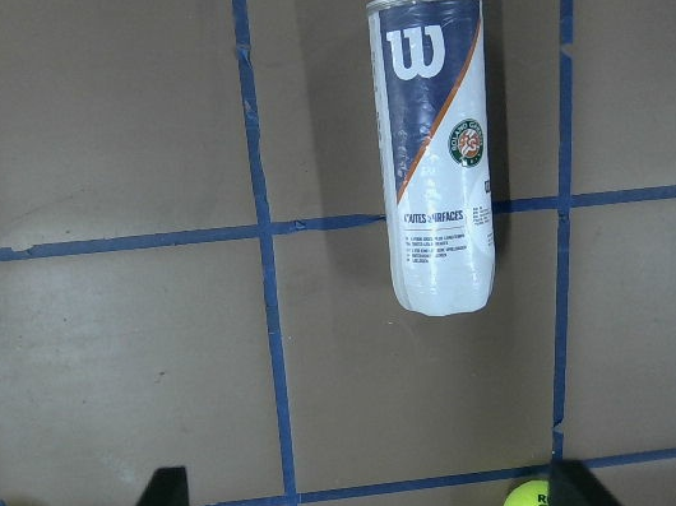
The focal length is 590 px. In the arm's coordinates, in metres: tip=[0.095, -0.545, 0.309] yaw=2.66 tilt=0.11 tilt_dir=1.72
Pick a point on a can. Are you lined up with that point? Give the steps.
Can: at (424, 31)
Where the gripper would land: (311, 267)
Offset right in the picture ≈ 0.069 m
Offset up in the picture ≈ 0.162 m
Picture right, in the arm's axes = (cos(yaw), sin(yaw)) = (cos(2.66), sin(2.66)) = (-0.886, 0.463)
Picture up, in the arm's axes = (-sin(yaw), cos(yaw)) = (-0.463, -0.886)
Move = offset right × picture right + offset up × picture up = 0.069 × (-0.886, 0.463) + 0.162 × (-0.463, -0.886) = (-0.136, -0.112) m
Target = tip + move = (0.095, -0.545) + (-0.136, -0.112) = (-0.041, -0.657) m
Length of the move = √((-0.136)² + (-0.112)²) = 0.176 m
Lined up (within 0.02 m)? 0.176 ≥ 0.02, so no
